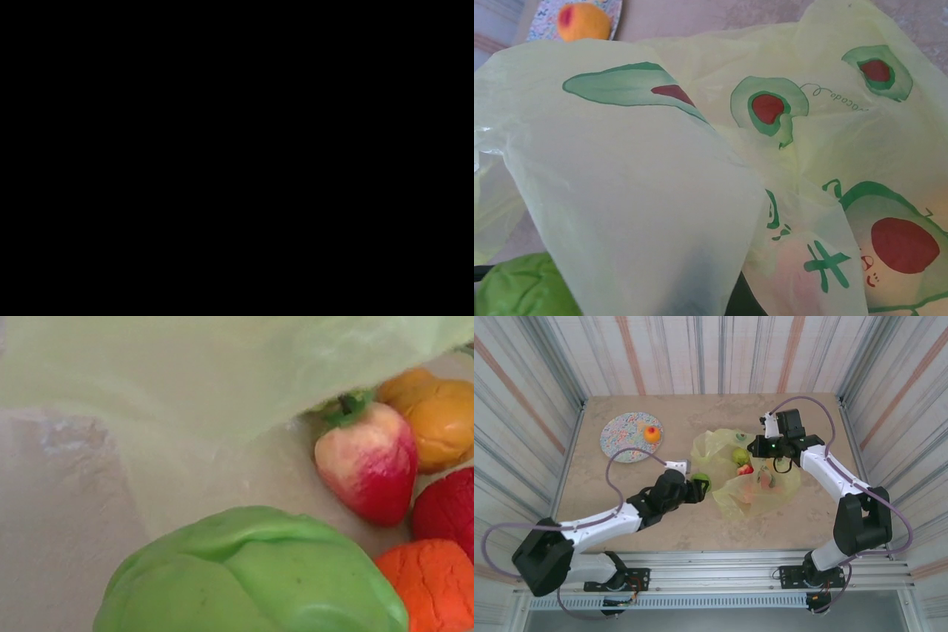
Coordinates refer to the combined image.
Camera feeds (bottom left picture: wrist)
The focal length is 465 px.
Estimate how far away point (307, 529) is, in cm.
8.7
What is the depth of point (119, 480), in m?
0.22
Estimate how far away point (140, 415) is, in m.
0.24
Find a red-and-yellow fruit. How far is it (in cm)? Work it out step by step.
Location: (368, 461)
Endpoints: (336, 496), (414, 441)
Span in the image = sqrt((414 - 336)^2 + (496 - 441)^2) = 95 px
True span: about 5.3 cm
Depth = focal length * true span / span in the image = 465 * 5.3 / 95 = 25.9 cm
